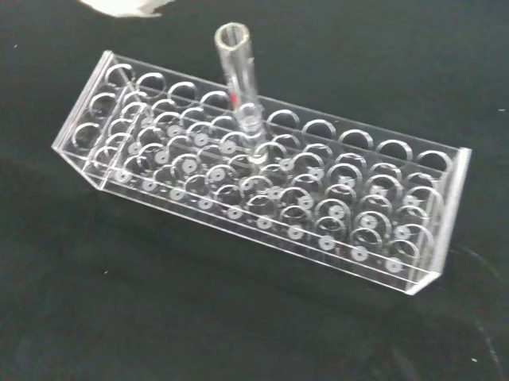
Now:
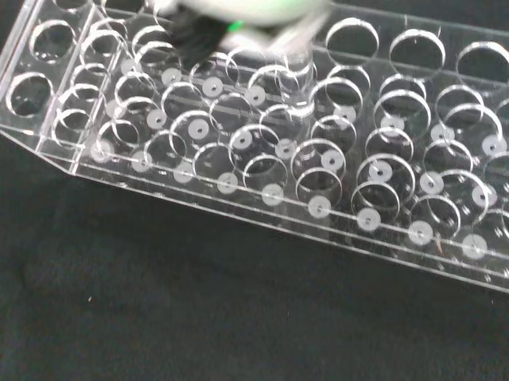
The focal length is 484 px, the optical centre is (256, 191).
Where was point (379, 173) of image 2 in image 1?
[305, 203]
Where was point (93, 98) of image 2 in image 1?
[121, 140]
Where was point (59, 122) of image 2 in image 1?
[99, 154]
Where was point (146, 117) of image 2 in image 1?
[154, 155]
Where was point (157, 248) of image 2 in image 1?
[154, 241]
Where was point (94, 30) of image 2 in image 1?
[127, 97]
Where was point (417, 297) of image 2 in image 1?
[321, 283]
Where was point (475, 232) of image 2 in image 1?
[361, 245]
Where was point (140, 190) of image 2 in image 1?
[145, 203]
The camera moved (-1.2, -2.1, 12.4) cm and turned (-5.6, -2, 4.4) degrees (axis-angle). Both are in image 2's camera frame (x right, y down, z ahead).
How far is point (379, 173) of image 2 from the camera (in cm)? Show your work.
In image 1: (305, 203)
Lens distortion: small
Corrected for the turn = (305, 203) rotated by (5.6, 2, -4.4) degrees = (321, 151)
Shift in x = 321 − 379 = -58 px
Pixels from centre = 321 − 256 = 65 px
Depth = (focal length × move right − pixels from centre × move ahead) ÷ shift = (484 × (-1.2) − 65 × 12.4) ÷ (-58) = (-580.8 − 806) ÷ (-58) = -1386.8 ÷ (-58) = 23.9 cm
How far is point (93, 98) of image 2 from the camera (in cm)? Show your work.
In image 1: (121, 140)
Lens distortion: small
Corrected for the turn = (121, 140) rotated by (5.6, 2, -4.4) degrees = (132, 102)
Shift in x = 132 − 93 = 39 px
Pixels from centre = 132 − 256 = -124 px
Depth = (focal length × move right − pixels from centre × move ahead) ÷ shift = (484 × (-1.2) − (-124) × 12.4) ÷ 39 = (-580.8 − (-1537.6)) ÷ 39 = 956.8 ÷ 39 = 24.5 cm
